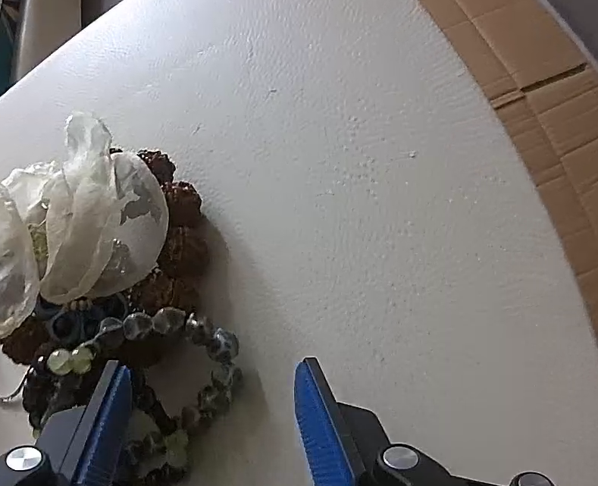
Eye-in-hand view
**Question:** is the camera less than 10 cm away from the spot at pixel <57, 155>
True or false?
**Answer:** false

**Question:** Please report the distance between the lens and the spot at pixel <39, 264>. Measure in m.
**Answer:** 0.139 m

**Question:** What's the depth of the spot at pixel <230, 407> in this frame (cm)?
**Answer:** 14.7 cm

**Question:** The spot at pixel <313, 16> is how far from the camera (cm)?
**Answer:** 18.1 cm

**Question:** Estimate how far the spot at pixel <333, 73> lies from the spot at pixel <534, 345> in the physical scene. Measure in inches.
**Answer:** 4.6 in

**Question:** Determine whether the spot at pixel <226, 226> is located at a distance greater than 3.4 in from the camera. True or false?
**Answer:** true

